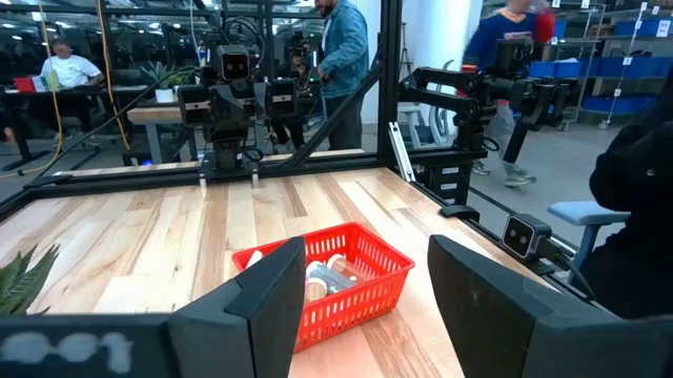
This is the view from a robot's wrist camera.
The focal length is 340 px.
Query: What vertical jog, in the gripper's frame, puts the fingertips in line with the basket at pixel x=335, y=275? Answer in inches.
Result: 6.0in down.
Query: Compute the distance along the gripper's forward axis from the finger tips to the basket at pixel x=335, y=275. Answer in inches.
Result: Roughly 8.4in.
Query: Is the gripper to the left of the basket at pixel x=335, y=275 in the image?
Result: no
